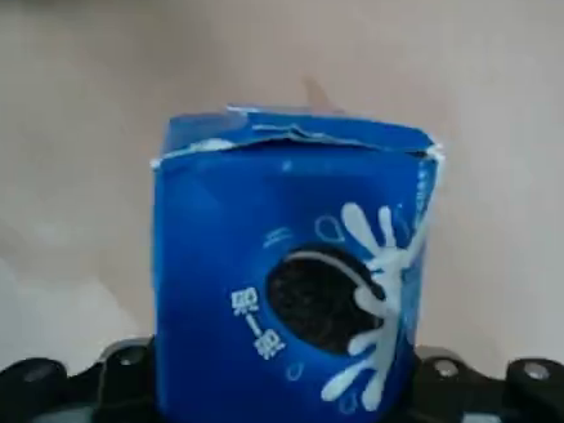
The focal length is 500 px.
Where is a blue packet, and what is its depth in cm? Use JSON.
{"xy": [291, 214], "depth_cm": 8.1}
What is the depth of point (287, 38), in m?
0.494
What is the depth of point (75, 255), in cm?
65.1
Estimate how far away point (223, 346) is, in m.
0.086
